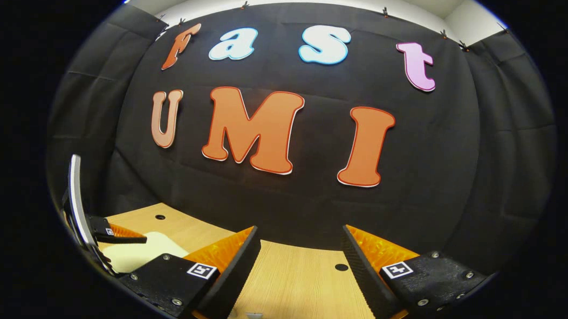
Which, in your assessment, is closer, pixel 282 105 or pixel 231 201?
pixel 282 105

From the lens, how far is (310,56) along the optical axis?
52.2 cm

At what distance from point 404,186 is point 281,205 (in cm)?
46.0

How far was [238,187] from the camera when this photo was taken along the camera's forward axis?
63.2 centimetres

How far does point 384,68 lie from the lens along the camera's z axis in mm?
472

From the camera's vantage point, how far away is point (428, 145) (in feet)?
1.56

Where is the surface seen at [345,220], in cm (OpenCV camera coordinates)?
(22.0, 25.6, 57.3)

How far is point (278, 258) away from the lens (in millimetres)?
561

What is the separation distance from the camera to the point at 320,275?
467 millimetres

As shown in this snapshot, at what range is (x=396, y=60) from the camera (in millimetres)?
454

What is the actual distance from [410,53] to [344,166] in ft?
2.01

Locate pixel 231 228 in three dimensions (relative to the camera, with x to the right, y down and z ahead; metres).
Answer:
(-0.235, 0.342, 0.678)

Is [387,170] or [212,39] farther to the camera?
[212,39]

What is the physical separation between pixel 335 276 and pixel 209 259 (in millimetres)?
582

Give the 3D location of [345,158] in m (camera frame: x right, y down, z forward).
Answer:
(0.201, -0.004, 0.544)

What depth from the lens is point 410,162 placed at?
1.640 feet

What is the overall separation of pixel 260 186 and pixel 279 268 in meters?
0.35

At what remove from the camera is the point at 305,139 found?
22.04 inches

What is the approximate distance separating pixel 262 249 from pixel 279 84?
2.339ft

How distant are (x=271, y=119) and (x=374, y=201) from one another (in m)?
0.49

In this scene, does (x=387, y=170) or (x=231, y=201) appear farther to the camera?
(x=231, y=201)
